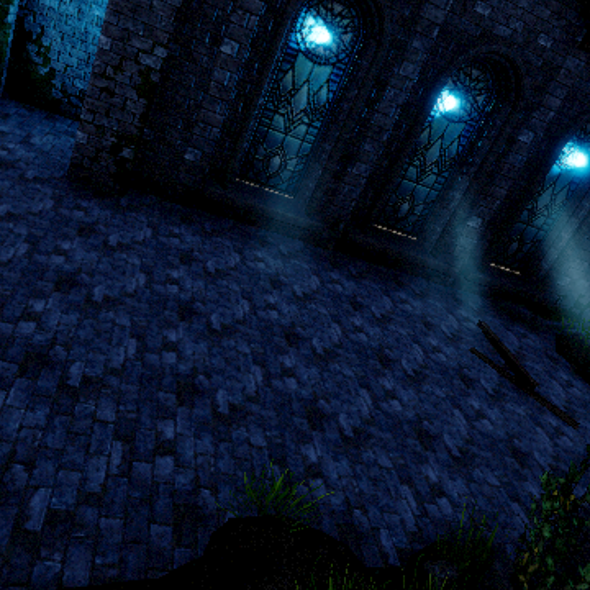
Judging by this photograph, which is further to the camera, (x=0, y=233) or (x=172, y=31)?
(x=172, y=31)

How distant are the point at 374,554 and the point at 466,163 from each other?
8278 millimetres

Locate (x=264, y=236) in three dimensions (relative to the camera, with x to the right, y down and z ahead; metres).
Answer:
(-0.58, -1.14, 10.08)

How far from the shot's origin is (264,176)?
1021cm

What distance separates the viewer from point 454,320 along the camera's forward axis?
407 inches

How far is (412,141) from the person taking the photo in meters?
9.68

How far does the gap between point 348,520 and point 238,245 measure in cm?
542

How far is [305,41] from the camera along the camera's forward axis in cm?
903

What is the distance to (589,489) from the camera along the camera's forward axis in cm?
407

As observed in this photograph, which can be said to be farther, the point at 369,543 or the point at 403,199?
the point at 403,199

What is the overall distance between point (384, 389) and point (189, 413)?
293 cm

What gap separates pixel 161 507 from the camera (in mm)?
4306

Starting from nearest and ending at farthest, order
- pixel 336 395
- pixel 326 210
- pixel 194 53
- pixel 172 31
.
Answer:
pixel 336 395 < pixel 172 31 < pixel 194 53 < pixel 326 210

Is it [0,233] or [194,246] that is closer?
[0,233]

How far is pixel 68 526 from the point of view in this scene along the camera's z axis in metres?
3.86

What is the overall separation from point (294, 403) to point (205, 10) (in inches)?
249

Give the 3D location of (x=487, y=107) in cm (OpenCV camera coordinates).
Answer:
(383, -374, 1029)

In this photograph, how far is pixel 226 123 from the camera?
9.16 meters

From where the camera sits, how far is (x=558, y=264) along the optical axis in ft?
39.1

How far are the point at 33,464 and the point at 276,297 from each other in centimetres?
456

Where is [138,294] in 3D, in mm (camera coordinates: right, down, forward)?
(-2009, -19, 6709)

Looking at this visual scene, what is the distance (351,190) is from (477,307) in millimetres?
3913

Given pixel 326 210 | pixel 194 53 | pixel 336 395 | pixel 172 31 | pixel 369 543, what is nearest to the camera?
pixel 369 543
